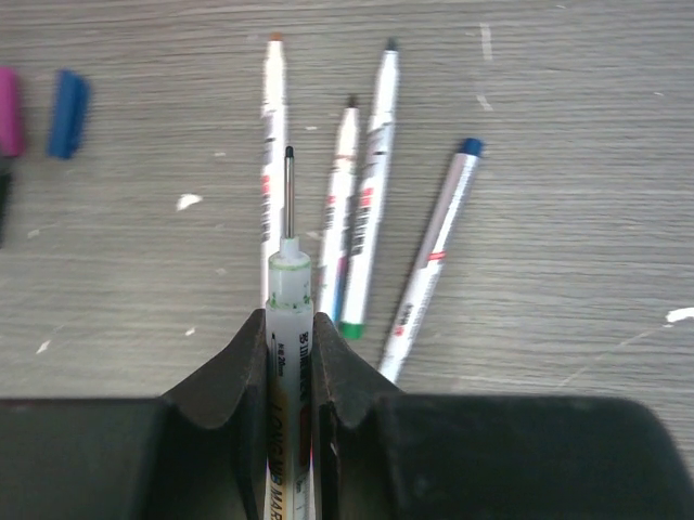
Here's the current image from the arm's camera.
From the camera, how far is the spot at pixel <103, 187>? 8.6 in
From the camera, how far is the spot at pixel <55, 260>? 8.6 in
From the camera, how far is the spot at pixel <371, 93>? 8.4 in
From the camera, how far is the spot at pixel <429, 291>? 8.3 in
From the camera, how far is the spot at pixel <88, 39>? 8.5 in
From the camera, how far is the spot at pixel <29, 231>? 8.6 in
